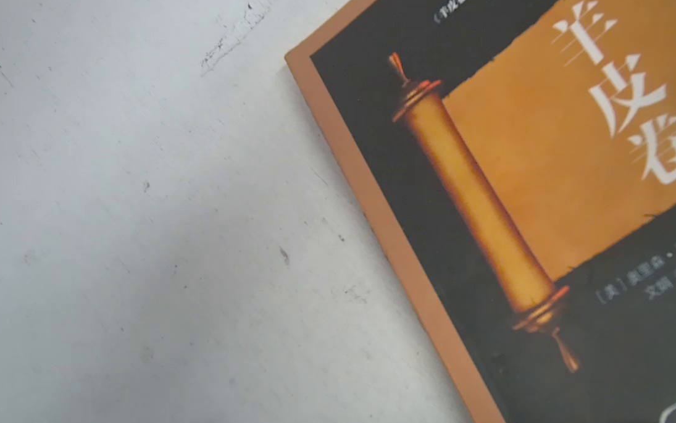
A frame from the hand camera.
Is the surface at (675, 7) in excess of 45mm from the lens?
Yes.
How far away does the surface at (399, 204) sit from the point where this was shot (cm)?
Approx. 12.3cm.
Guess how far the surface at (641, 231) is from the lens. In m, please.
Approx. 0.093m.
